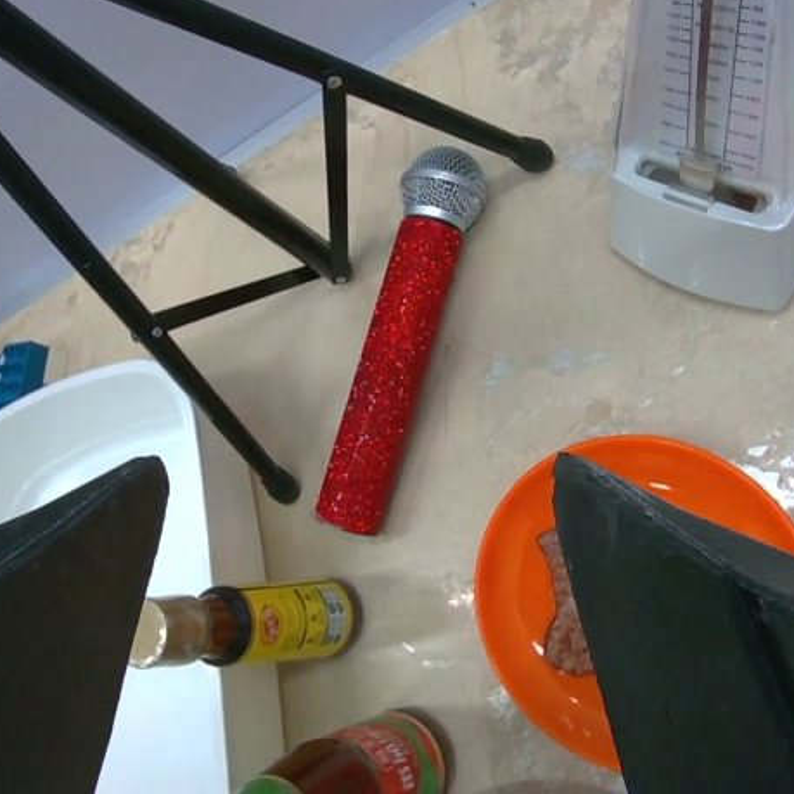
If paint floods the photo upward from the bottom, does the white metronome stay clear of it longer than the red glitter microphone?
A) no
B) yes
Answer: B
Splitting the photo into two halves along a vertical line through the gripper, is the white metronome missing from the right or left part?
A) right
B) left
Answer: B
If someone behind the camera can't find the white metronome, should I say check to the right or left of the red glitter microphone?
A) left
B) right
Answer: B
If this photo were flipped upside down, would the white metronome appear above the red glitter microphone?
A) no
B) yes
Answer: A
